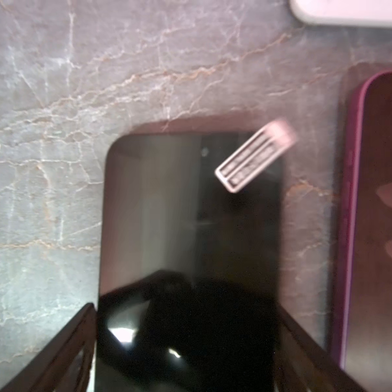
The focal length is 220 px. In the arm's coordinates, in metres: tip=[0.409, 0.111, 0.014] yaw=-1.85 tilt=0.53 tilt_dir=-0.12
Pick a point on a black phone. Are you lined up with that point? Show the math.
Black phone: at (189, 220)
Spot straight below the gripper: (174, 316)
Gap right in the picture ≈ 0.007 m
Gap up in the picture ≈ 0.038 m
Picture right, in the arm's axes = (cos(yaw), sin(yaw)) = (cos(-1.85), sin(-1.85)) = (-0.276, -0.961)
Picture up, in the arm's axes = (-sin(yaw), cos(yaw)) = (0.961, -0.276)
Move = gap right · picture right + gap up · picture up = 0.007 · (-0.276, -0.961) + 0.038 · (0.961, -0.276) = (0.035, -0.017) m
New position = tip + move = (0.409, 0.111) + (0.035, -0.017) = (0.444, 0.094) m
Distance to move = √(0.035² + (-0.017)²) = 0.039 m
Lined up (within 0.02 m)? 0.039 ≥ 0.02, so no
